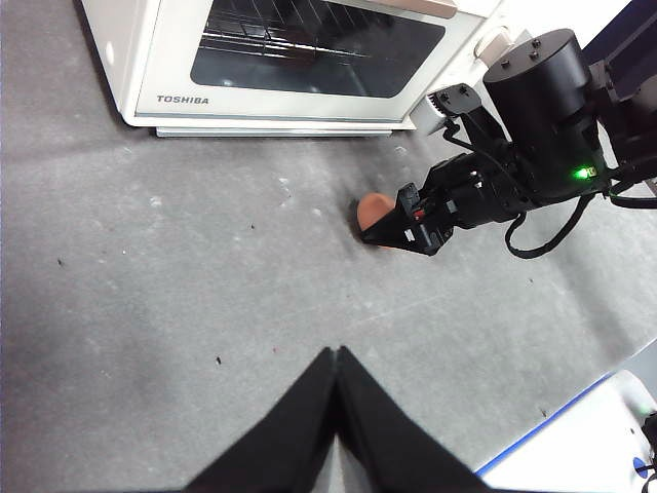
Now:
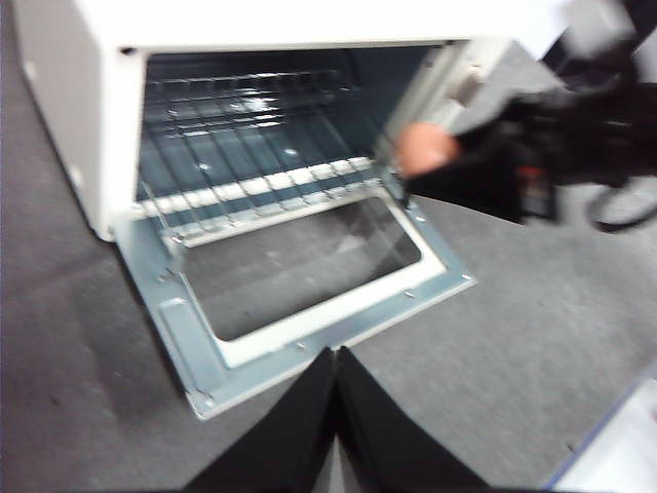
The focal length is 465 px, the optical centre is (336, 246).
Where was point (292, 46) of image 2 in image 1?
out of view
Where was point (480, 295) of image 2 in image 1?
[476, 259]
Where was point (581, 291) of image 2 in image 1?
[571, 278]
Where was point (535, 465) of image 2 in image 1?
[508, 419]
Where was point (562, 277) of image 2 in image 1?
[554, 262]
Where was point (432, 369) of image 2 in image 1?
[423, 314]
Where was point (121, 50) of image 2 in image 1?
out of view
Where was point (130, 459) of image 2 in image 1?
[125, 329]
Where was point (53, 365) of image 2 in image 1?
[60, 229]
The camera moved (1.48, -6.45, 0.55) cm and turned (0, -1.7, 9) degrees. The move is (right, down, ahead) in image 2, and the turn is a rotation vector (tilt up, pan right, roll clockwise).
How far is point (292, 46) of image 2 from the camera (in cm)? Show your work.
In image 1: out of view, so can't triangulate
Depth ≈ 29.9 cm
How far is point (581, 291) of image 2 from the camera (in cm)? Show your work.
In image 1: (571, 278)
Lens distortion: small
Without the rotation = (571, 278) rotated by (0, 1.7, -9) degrees = (591, 240)
Disparity in y = 240 - 291 = -51 px
Pixels from centre = 240 - 246 = -6 px
Depth = (focal length · move down - pixels from centre · move ahead) / disparity = (465 · (-6.45) - (-6) · 0.55) / (-51) = (-2999.25 - (-3.3)) / (-51) = -2995.95 / (-51) = 58.7 cm
